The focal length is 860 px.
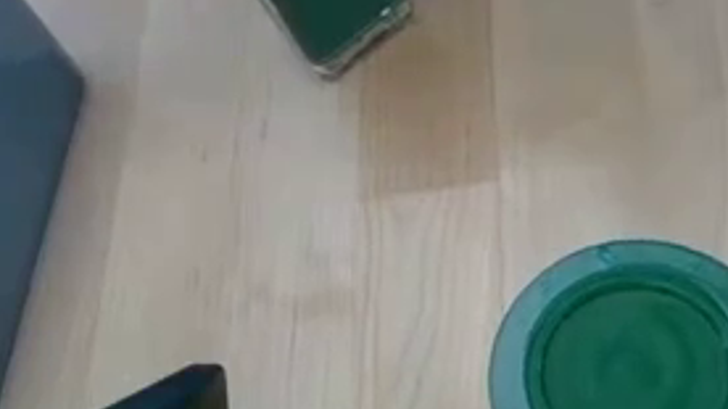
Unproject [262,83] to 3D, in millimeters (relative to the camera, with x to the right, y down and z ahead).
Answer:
(-36, -43, 314)

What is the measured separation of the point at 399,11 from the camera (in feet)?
0.981

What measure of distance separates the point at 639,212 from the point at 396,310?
0.254 feet

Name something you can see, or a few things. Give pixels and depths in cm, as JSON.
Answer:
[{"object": "green-lidded jar", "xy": [639, 376], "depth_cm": 12.2}]

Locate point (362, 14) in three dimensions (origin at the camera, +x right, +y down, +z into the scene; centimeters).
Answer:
(0.0, -6.3, 28.9)

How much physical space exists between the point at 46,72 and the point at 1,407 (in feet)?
0.397

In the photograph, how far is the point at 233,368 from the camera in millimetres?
266

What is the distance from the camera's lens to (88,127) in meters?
0.331

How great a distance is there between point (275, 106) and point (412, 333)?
0.335ft

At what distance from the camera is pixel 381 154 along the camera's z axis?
11.21 inches

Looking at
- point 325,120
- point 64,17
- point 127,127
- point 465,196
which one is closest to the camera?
point 465,196

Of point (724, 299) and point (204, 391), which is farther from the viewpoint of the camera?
point (724, 299)

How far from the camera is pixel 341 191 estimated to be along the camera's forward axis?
0.283 meters

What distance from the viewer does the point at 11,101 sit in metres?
0.298

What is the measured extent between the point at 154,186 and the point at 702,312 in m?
0.224

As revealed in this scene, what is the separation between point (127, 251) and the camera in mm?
299

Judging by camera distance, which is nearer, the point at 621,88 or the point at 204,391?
the point at 204,391

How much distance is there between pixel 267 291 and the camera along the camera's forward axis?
0.899 feet
